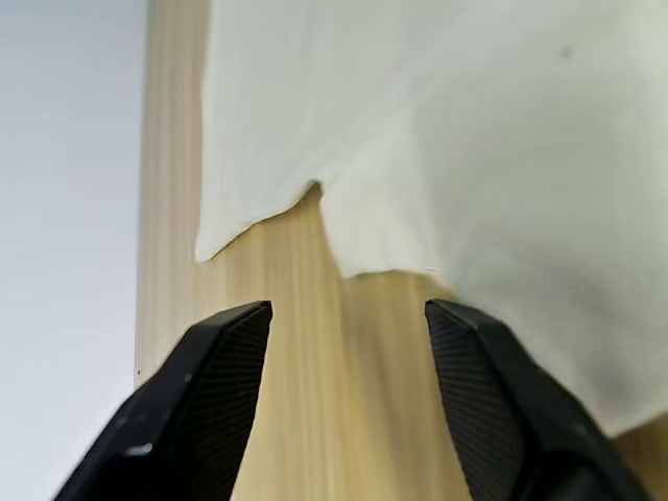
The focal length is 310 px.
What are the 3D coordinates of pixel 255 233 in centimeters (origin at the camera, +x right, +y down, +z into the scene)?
(-5.7, -2.4, 21.4)

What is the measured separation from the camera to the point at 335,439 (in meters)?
0.141

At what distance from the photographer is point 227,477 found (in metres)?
0.070

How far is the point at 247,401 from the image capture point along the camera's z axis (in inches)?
3.16

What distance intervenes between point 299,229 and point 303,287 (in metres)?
0.032

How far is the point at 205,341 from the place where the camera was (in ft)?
0.218

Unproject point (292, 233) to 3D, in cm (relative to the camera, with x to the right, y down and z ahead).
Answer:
(-2.6, -2.0, 17.7)

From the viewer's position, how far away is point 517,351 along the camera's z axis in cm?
6.2

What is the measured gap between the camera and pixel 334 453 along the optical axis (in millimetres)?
140

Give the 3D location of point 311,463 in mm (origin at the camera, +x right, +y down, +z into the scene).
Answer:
(-13, 93, 152)

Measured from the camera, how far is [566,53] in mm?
98

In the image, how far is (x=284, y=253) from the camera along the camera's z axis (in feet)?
0.601

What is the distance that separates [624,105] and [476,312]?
75 millimetres

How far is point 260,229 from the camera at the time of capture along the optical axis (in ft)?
0.686

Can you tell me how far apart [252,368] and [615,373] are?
9.4 centimetres
